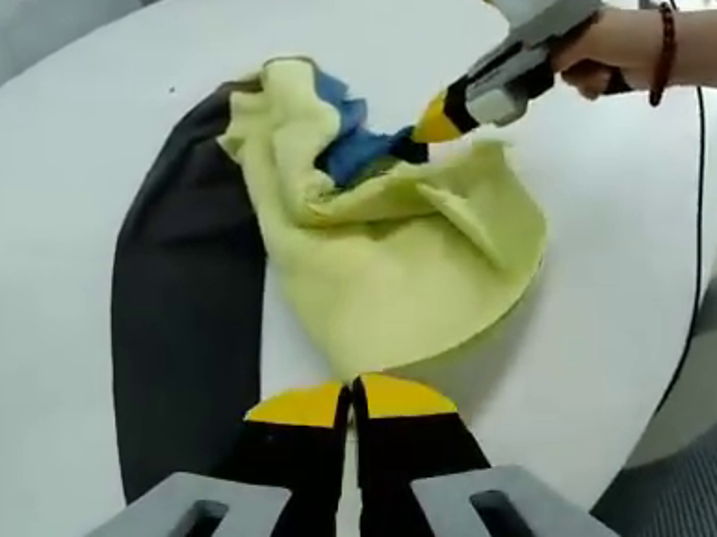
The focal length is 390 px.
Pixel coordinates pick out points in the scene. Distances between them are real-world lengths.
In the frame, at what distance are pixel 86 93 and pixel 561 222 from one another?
66.7cm

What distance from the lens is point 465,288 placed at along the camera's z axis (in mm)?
229

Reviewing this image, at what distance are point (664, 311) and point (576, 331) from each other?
82 millimetres

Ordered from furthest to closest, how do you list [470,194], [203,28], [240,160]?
[203,28], [240,160], [470,194]

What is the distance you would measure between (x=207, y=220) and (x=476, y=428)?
24.3 cm

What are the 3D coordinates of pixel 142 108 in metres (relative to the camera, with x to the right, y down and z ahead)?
(-0.276, -0.195, 0.417)

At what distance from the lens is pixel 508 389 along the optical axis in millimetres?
215

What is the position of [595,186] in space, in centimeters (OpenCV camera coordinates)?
(21.0, -6.3, 29.7)

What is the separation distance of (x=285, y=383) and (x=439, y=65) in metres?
0.39

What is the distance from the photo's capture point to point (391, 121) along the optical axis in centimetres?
36.0

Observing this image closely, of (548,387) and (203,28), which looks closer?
(548,387)

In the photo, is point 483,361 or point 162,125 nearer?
point 483,361

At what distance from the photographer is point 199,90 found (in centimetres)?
42.8

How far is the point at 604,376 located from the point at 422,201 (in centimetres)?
17.0

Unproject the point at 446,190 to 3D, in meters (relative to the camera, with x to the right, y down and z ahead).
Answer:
(0.058, -0.050, 0.249)

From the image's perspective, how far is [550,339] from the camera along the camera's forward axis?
229 millimetres

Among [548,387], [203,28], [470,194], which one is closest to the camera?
[548,387]

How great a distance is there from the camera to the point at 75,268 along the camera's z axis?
279 mm

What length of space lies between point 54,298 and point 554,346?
38.0cm

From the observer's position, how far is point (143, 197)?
1.002 feet

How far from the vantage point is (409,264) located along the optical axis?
0.24 metres

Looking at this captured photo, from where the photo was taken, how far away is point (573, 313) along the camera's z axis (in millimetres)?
238
